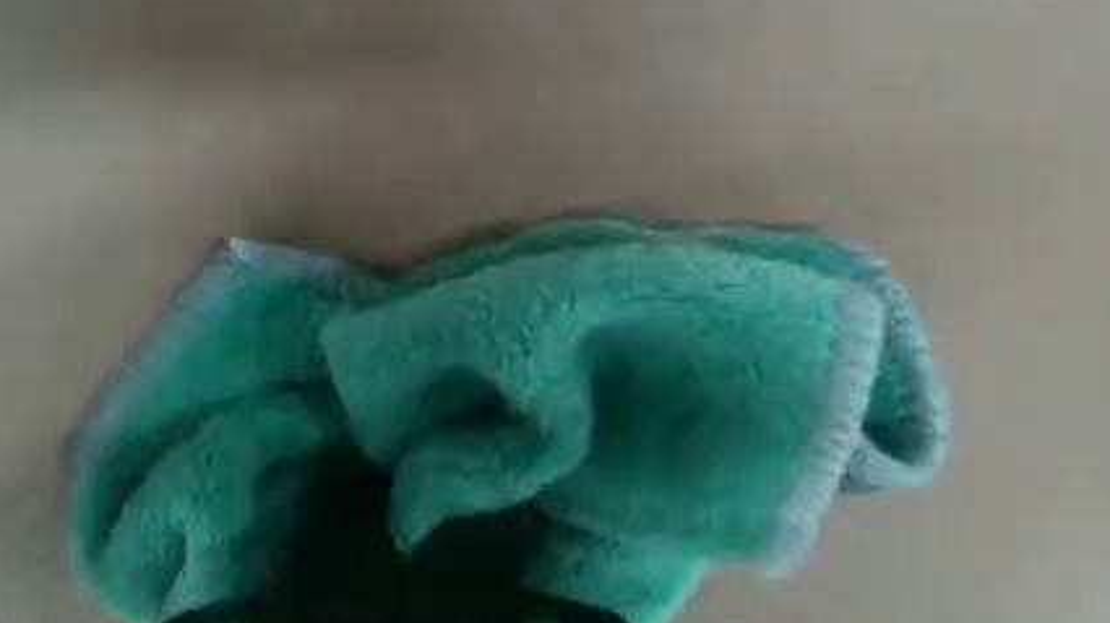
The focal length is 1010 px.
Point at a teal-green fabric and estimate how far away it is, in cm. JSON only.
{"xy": [678, 389], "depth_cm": 13.6}
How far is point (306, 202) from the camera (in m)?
0.150
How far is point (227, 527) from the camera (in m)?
0.141
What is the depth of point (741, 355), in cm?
13.3
